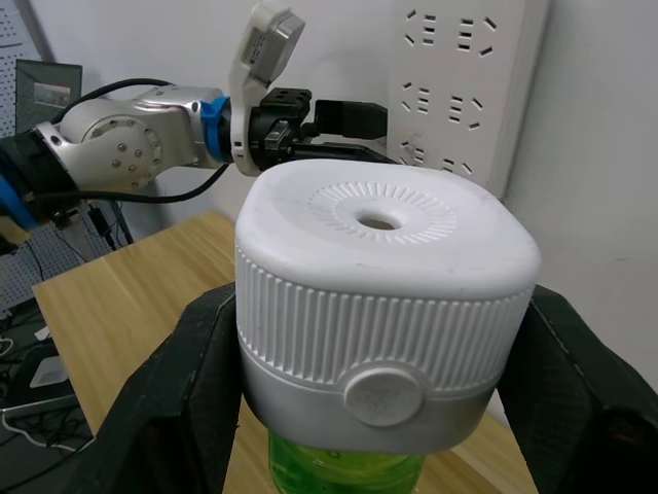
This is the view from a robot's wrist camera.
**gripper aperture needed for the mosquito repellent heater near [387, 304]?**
Approx. 5.0 centimetres

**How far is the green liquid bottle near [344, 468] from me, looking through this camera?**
Approx. 8.2 centimetres

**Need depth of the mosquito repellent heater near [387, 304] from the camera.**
Approx. 6.1 centimetres

